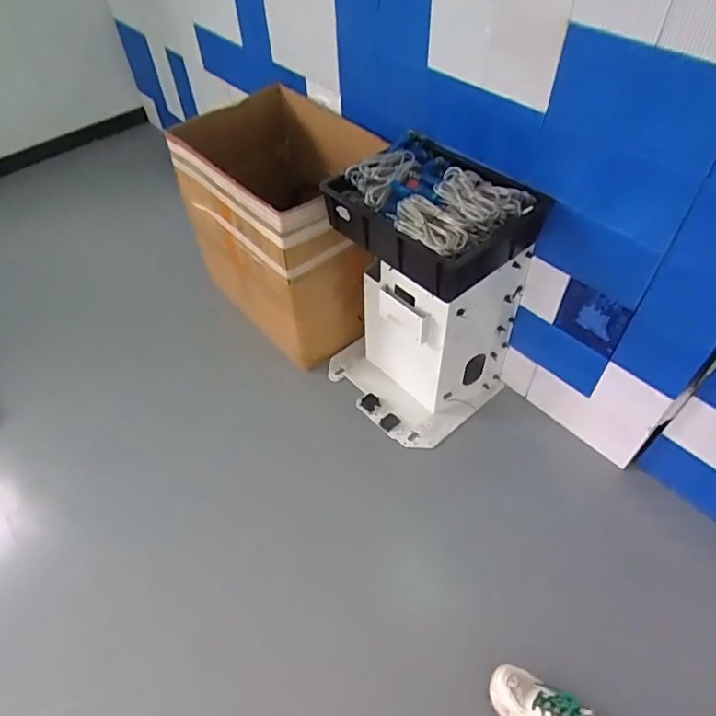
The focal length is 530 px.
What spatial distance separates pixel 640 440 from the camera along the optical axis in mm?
1221

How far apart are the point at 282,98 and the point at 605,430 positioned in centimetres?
117.3

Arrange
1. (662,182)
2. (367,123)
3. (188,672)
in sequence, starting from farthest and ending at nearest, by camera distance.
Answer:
(367,123), (188,672), (662,182)

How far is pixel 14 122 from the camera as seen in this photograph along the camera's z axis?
204.5 cm

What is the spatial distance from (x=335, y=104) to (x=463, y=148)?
44.9 cm

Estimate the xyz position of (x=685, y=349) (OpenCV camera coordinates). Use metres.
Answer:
(0.628, -0.017, 1.013)

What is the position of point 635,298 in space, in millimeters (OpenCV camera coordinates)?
(538, -115, 1023)

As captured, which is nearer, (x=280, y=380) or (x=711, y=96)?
(x=711, y=96)

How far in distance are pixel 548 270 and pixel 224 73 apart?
4.004 ft

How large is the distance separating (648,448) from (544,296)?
0.436 m

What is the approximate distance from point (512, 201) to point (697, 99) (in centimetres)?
33.1

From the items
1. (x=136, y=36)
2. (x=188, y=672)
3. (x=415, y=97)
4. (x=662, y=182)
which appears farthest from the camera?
(x=136, y=36)

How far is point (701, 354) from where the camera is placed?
997 mm

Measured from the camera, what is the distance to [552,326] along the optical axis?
1204 mm

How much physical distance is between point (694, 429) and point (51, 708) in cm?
134.6

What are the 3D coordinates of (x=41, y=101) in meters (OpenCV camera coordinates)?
(-1.217, -0.987, 2.030)

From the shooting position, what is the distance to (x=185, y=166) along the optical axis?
4.500ft

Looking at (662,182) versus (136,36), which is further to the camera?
(136,36)

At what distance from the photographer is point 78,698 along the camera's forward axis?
917 mm

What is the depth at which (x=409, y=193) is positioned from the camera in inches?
40.43

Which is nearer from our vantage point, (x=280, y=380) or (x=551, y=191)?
(x=551, y=191)

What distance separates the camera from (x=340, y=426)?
1.432 metres

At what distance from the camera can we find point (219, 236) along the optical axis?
1413 millimetres
